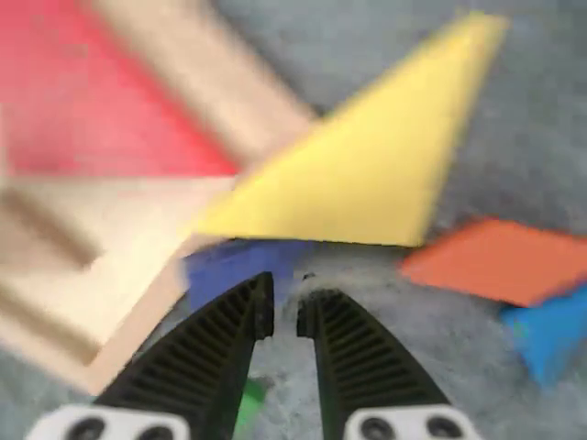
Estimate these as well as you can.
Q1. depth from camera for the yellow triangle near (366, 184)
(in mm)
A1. 128 millimetres, roughly.

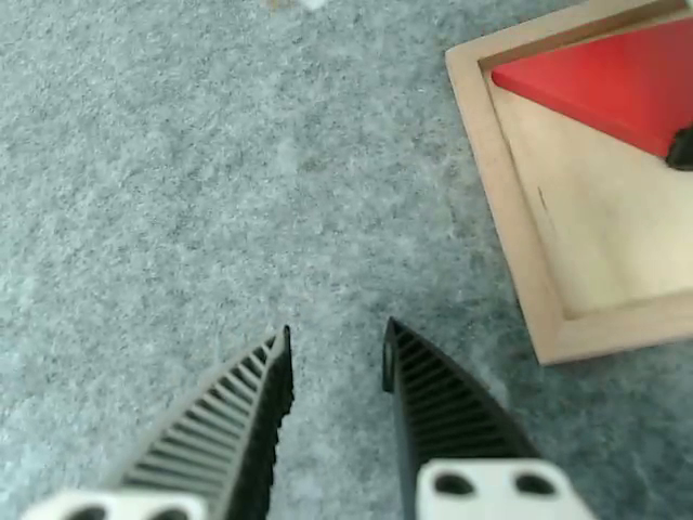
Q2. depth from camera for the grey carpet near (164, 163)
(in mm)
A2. 213 millimetres, roughly.

